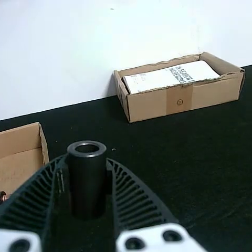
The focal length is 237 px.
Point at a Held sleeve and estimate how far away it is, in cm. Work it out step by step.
Pixel: (86, 184)
Edges: (70, 180), (105, 180)
Size in the image = 105 - 70 = 35 px
Actual size: about 1.9 cm
Distance = focal length * actual size / size in the image = 237 * 1.9 / 35 = 12.9 cm
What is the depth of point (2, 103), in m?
0.45
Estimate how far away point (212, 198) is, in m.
0.25
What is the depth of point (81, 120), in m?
0.43
